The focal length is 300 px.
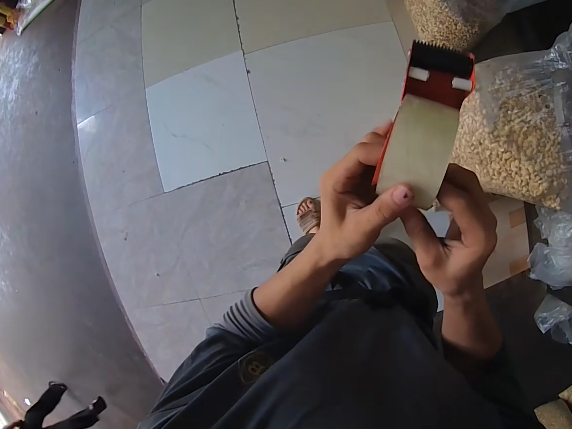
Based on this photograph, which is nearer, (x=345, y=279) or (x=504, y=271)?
(x=345, y=279)

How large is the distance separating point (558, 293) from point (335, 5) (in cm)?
227.9

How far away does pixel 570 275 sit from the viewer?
45.56 inches

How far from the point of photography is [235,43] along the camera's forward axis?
4.855ft

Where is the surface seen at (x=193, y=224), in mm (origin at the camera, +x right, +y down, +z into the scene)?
(-519, 62, 1626)

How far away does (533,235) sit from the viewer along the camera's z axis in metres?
1.44

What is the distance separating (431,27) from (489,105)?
831mm

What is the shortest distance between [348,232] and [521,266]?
6.164 ft

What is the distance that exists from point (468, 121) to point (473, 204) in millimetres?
577

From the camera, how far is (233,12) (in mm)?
1441

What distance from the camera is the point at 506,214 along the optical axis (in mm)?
1446

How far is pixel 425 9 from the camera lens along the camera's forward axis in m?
1.02

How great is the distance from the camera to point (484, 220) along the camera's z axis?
0.21 metres

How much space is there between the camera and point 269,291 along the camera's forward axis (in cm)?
35.9

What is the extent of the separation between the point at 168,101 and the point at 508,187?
1.70m

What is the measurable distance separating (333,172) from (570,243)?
175.4cm

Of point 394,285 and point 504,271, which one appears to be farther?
point 504,271

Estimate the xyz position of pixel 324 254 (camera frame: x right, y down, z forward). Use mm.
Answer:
(38, 40, 299)

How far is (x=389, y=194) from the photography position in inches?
8.70

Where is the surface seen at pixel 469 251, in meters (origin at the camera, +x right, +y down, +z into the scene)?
(0.152, 0.035, 0.220)
